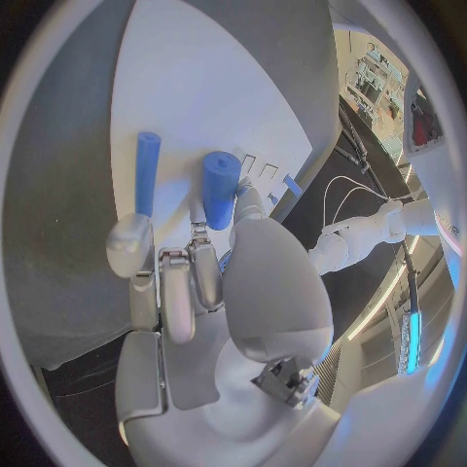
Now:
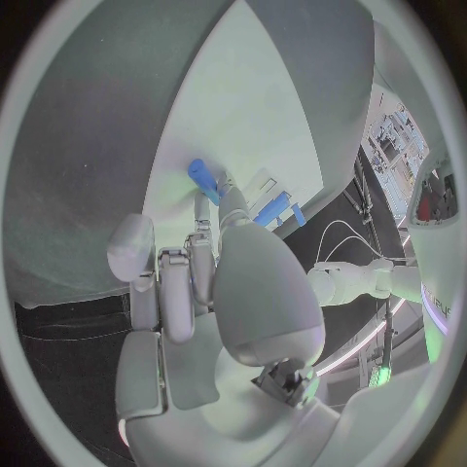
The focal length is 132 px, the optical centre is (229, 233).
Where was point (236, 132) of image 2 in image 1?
[190, 121]
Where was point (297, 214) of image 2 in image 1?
[292, 187]
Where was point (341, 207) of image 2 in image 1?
[337, 164]
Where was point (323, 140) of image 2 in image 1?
[296, 96]
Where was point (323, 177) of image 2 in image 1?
[309, 138]
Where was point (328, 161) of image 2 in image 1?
[309, 119]
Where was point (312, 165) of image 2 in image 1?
[293, 128]
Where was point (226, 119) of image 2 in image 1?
[172, 112]
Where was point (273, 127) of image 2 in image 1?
[232, 100]
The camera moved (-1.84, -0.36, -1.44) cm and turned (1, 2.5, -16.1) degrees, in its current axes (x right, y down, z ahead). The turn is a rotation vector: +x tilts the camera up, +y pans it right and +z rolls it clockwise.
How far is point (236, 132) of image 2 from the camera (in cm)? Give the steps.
In image 1: (190, 121)
Lens distortion: too large to triangulate
Depth by eye ≈ 9.2 cm
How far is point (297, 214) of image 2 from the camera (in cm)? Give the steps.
In image 1: (292, 187)
Lens distortion: too large to triangulate
Depth by eye ≈ 26.5 cm
